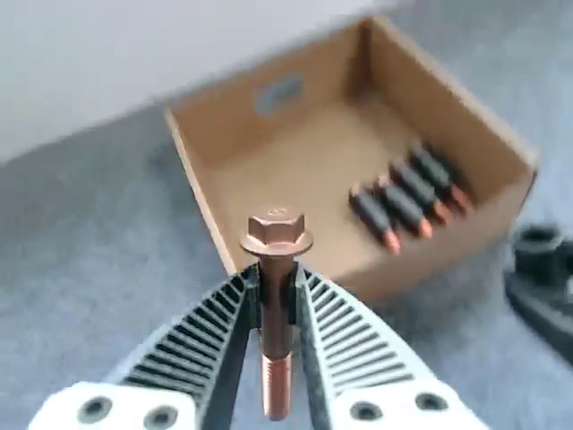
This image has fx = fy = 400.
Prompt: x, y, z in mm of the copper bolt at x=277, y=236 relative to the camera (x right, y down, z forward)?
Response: (-2, 6, 116)

